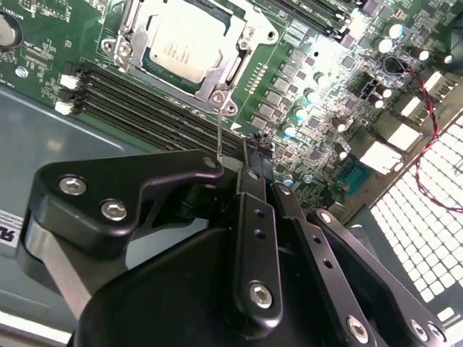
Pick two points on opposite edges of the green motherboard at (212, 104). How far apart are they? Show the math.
Real size ≈ 26.6 cm
Edge pixels: (45, 104), (419, 104)
Apparent size = 419 - 45 = 374 px
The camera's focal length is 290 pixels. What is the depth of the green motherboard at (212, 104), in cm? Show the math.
Depth = focal length · real size / apparent size = 290 · 26.6 / 374 = 20.6 cm
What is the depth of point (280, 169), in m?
0.23
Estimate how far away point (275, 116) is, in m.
0.21
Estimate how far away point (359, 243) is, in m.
0.11
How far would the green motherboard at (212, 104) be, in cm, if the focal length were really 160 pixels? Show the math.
Depth = focal length · real size / apparent size = 160 · 26.6 / 374 = 11.4 cm
